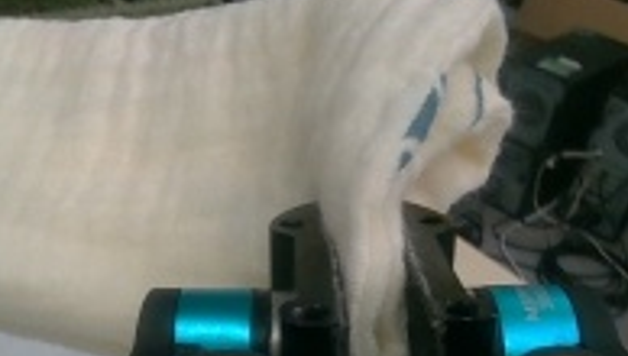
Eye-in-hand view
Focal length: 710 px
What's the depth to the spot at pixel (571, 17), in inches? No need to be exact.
100 inches
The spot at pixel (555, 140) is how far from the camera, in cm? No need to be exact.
165 centimetres
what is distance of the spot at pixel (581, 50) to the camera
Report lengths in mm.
1729 millimetres
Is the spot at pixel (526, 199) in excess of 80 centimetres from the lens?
yes
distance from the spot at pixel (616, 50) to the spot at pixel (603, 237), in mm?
461 millimetres
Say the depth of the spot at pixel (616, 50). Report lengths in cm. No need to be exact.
177 centimetres
